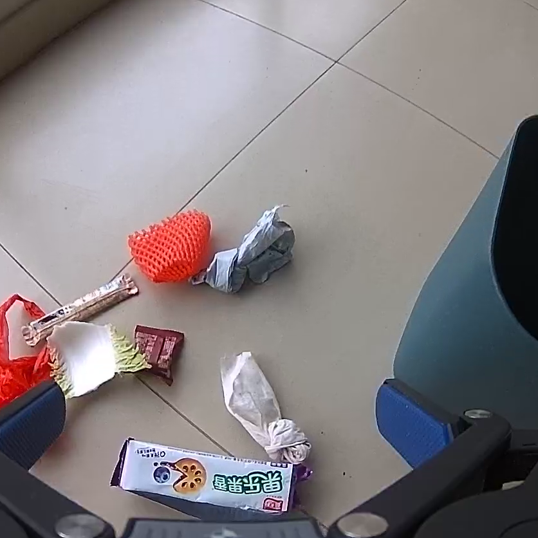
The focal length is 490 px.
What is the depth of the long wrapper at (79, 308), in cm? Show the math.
True size ≈ 14.7 cm
Edge pixels: (23, 337), (134, 281)
Size in the image = √((134 - 23)² + (337 - 281)²) = 124 px
Distance = focal length × true size / size in the image = 490 × 14.7 / 124 = 58.1 cm
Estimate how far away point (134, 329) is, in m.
0.533
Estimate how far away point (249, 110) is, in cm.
66.4
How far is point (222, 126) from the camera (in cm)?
65.4
